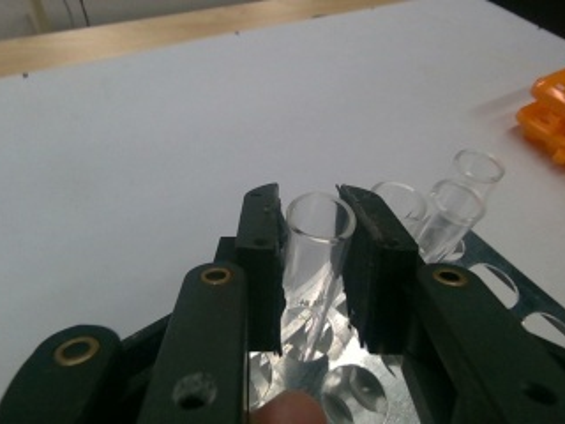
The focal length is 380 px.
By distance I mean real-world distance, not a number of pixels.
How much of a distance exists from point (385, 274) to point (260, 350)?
3.4 cm

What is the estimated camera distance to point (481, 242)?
0.836ft

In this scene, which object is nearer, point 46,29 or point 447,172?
point 447,172

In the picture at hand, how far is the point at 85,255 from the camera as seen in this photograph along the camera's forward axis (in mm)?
206

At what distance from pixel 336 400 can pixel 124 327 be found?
13.0 centimetres

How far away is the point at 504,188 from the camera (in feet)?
0.967

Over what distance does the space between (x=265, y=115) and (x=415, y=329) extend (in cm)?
25.8

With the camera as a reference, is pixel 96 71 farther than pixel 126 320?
Yes

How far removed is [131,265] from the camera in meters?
0.206

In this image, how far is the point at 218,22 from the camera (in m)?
0.449

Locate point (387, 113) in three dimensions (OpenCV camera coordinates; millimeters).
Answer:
(92, -86, 338)

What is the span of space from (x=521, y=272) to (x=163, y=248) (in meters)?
0.220

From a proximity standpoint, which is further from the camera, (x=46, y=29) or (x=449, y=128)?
(x=46, y=29)

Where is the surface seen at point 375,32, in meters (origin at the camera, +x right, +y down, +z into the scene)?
(0.106, -0.207, 0.444)

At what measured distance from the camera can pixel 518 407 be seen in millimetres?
47

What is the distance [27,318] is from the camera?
7.04 inches

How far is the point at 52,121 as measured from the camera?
271mm
